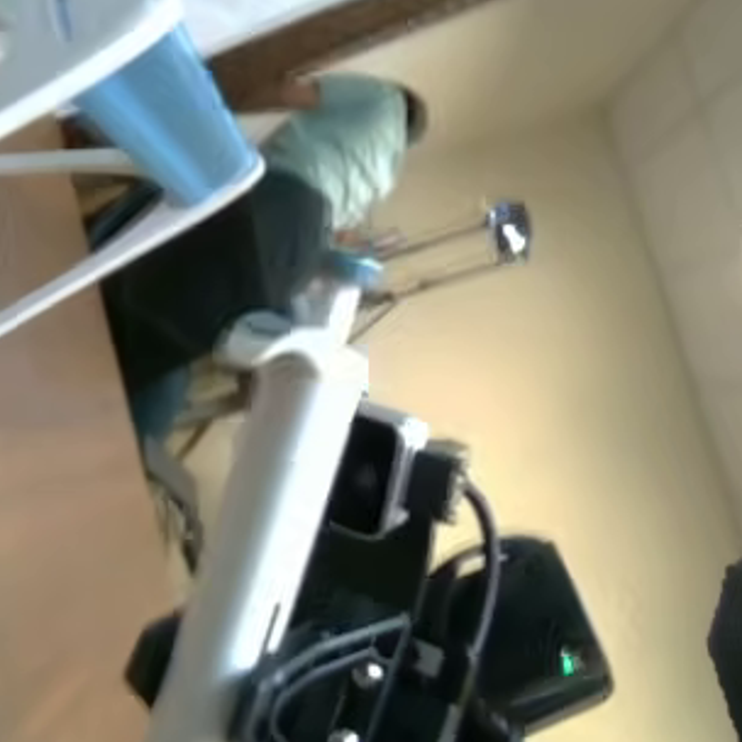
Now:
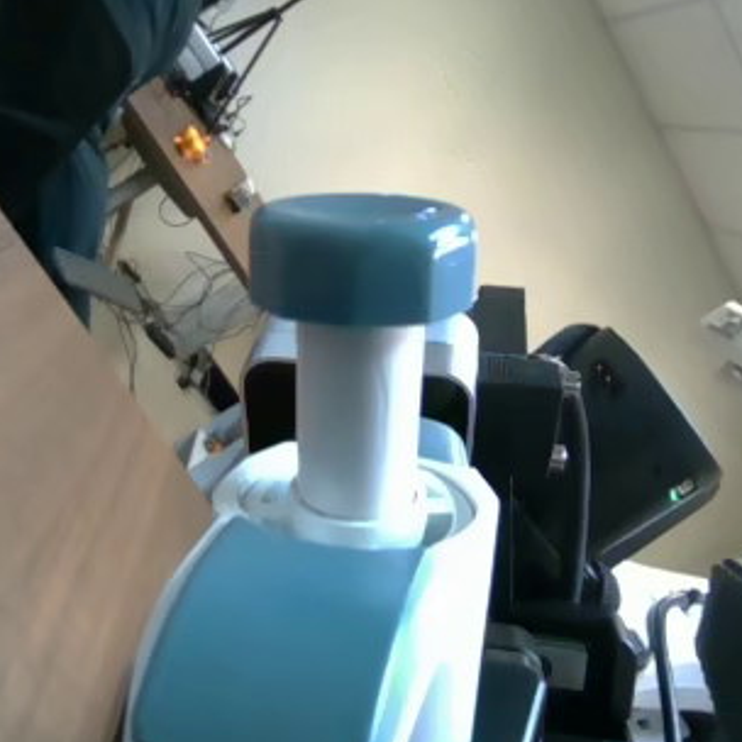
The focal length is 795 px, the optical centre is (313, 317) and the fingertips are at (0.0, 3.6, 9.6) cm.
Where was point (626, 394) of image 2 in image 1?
[542, 588]
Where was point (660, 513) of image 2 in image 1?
[555, 686]
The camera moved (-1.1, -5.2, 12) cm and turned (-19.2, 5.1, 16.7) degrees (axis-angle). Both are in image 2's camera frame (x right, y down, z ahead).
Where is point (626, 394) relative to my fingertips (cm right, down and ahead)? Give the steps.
In image 1: (542, 588)
Lens distortion: small
With the camera's turn undone = (542, 588) rotated by (19.2, -5.1, -16.7) degrees = (486, 251)
Disparity in y = 251 - 394 = -143 px
Pixels from centre = 251 - 317 = -66 px
Depth = (focal length · move down - pixels from centre · move ahead) / disparity = (795 · (-5.2) - (-66) · 12) / (-143) = (-4134 - (-792)) / (-143) = -3342 / (-143) = 23.4 cm
Right of the camera = (x - centre x) · depth / focal length = (626 - 313) · 23.4 / 795 = 9.2 cm
Down from the camera = (y - centre y) · depth / focal length = (394 - 317) · 23.4 / 795 = 2.3 cm
Offset = (right, down, depth) - fingertips = (9.2, 2.3, 23.4) - (0.0, 3.6, 9.6) = (9.2, -1.3, 13.8) cm
Between the fingers? no
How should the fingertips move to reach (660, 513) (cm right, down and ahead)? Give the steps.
In image 1: (555, 686)
Lens distortion: small
With the camera's turn undone = (555, 686) rotated by (19.2, -5.1, -16.7) degrees = (514, 330)
Disparity in y = 330 - 513 = -183 px
Pixels from centre = 330 - 317 = 13 px
Depth = (focal length · move down - pixels from centre · move ahead) / disparity = (795 · (-5.2) - 13 · 12) / (-183) = (-4134 - 156) / (-183) = -4290 / (-183) = 23.4 cm
Right of the camera = (x - centre x) · depth / focal length = (660 - 313) · 23.4 / 795 = 10.2 cm
Down from the camera = (y - centre y) · depth / focal length = (513 - 317) · 23.4 / 795 = 5.8 cm
Offset = (right, down, depth) - fingertips = (10.2, 5.8, 23.4) - (0.0, 3.6, 9.6) = (10.2, 2.2, 13.8) cm
Between the fingers? no
